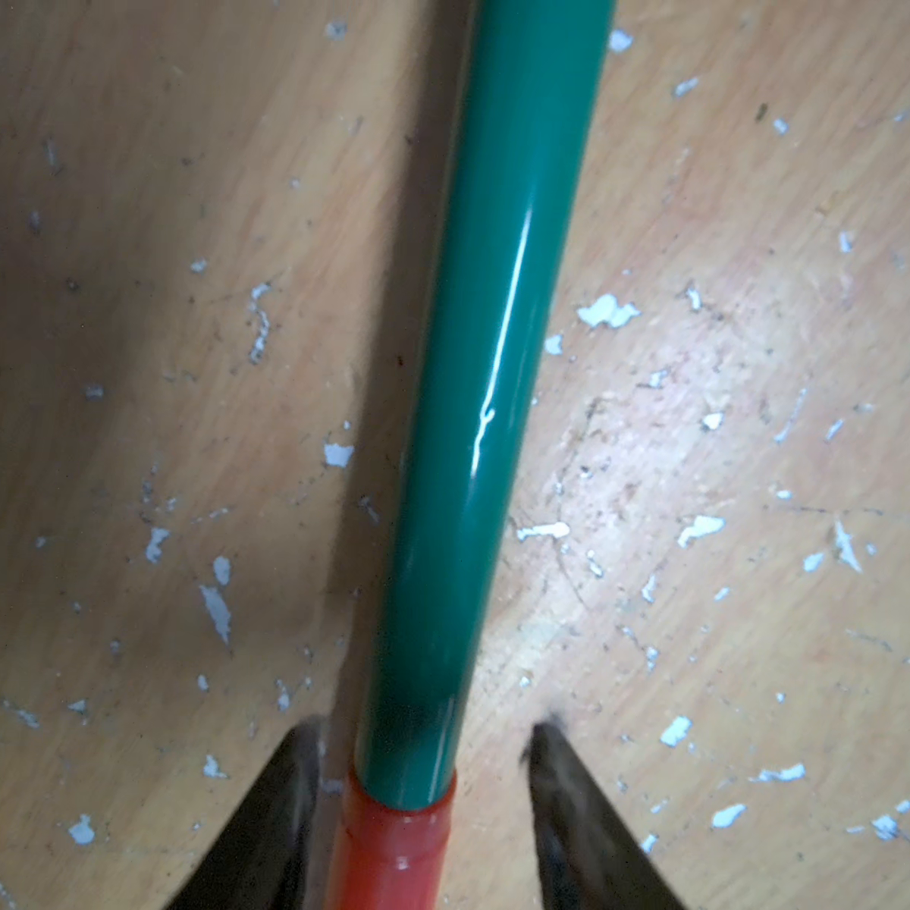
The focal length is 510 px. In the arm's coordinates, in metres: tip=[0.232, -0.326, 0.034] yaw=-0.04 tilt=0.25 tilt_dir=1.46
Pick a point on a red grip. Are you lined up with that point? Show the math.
Red grip: at (412, 842)
Going straight down, the gripper lands at: (406, 723)
Error right in the picture: about 0.002 m
Error up in the picture: about -0.027 m
Picture right, in the arm's axes = (cos(yaw), sin(yaw)) = (cos(-0.04), sin(-0.04)) = (0.999, -0.040)
Picture up, in the arm's axes = (-sin(yaw), cos(yaw)) = (0.040, 0.999)
Move = error right * picture right + error up * picture up = 0.002 * (0.999, -0.040) + (-0.027) * (0.040, 0.999) = (0.001, -0.027) m
Target = tip + move = (0.232, -0.326) + (0.001, -0.027) = (0.233, -0.353) m
Length of the move = sqrt(0.001^2 + (-0.027)^2) = 0.027 m
Lined up (within 0.02 m)? 0.027 >= 0.02, so no
